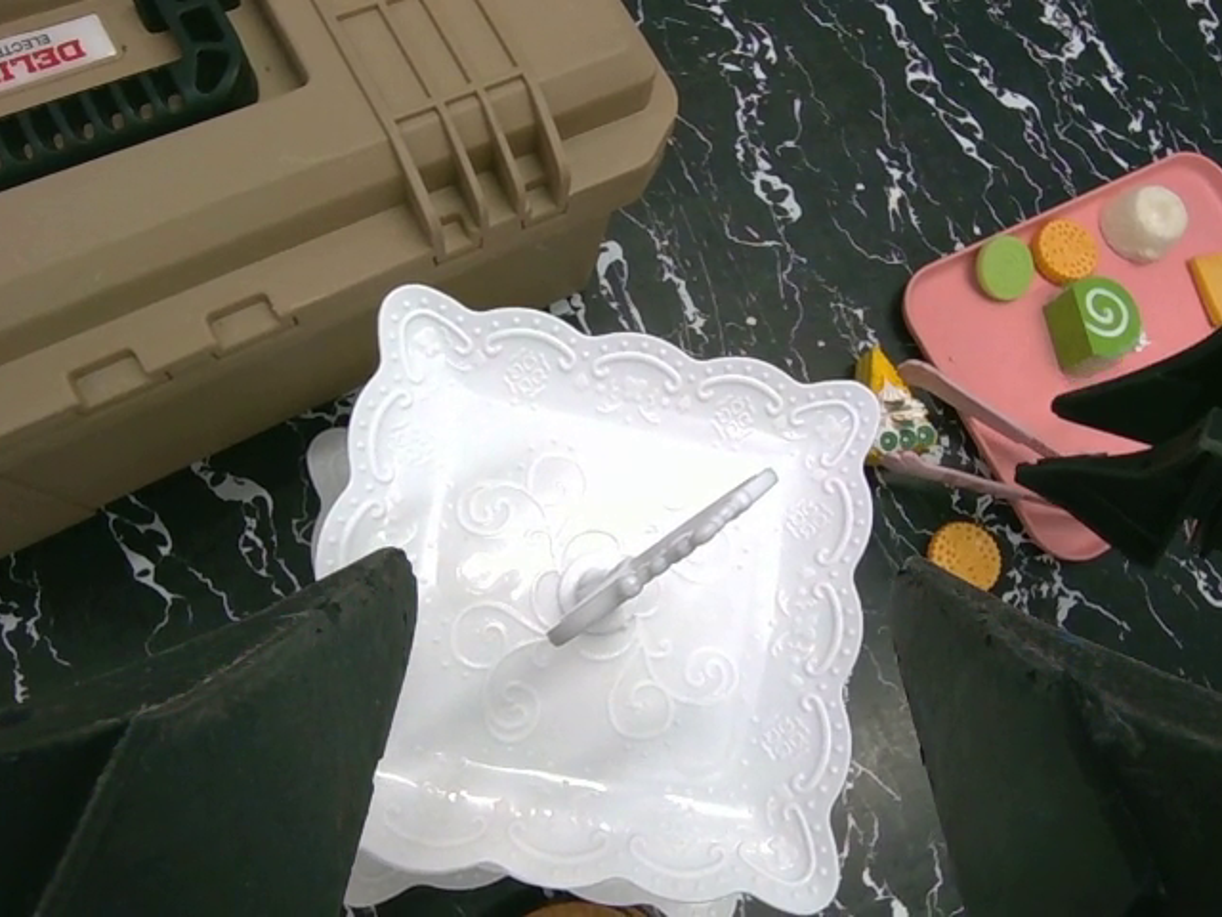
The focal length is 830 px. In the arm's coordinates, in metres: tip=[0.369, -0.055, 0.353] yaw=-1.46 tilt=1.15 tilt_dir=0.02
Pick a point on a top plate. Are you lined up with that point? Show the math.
Top plate: pixel (632, 726)
Spot straight below the gripper: (604, 601)
Offset right in the picture ~ 0.010 m
Offset up in the picture ~ -0.031 m
Picture right, in the arm's axes = (cos(yaw), sin(yaw)) = (cos(-1.46), sin(-1.46)) = (0.111, -0.994)
Picture up, in the arm's axes = (-sin(yaw), cos(yaw)) = (0.994, 0.111)
Move = offset right * picture right + offset up * picture up = 0.010 * (0.111, -0.994) + (-0.031) * (0.994, 0.111) = (-0.030, -0.013) m
New position = tip + move = (0.369, -0.055) + (-0.030, -0.013) = (0.339, -0.068) m
Distance to move = sqrt((-0.030)**2 + (-0.013)**2) = 0.033 m
Lined up (within 0.02 m)? 0.033 >= 0.02, so no
